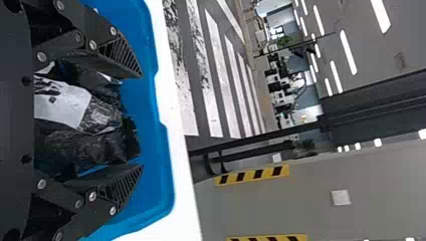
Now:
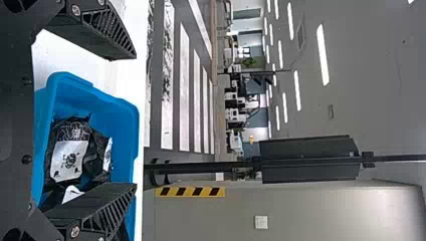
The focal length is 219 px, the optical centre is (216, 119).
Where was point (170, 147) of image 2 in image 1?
[220, 134]
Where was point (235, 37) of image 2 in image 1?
[265, 19]
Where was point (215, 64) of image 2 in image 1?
[249, 49]
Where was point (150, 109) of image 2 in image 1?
[191, 98]
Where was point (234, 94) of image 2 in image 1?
[276, 76]
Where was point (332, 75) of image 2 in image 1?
[391, 15]
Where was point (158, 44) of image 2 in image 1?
[186, 32]
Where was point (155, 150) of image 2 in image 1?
[205, 138]
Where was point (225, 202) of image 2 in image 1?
[292, 181]
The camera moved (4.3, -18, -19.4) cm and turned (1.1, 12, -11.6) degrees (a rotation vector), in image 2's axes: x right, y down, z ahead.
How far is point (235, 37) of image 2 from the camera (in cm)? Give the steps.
Match in image 1: (265, 19)
Lens distortion: small
Corrected for the turn = (265, 19) rotated by (-1.1, -12, 11.6) degrees = (236, 34)
Parallax in y = 34 - 37 = -3 px, too small to triangulate
Estimated depth ≈ 874.0 cm
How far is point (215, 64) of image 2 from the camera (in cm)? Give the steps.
Match in image 1: (249, 49)
Lens distortion: small
Corrected for the turn = (249, 49) rotated by (-1.1, -12, 11.6) degrees = (216, 58)
Parallax in y = 58 - 64 = -6 px, too small to triangulate
Estimated depth ≈ 726.4 cm
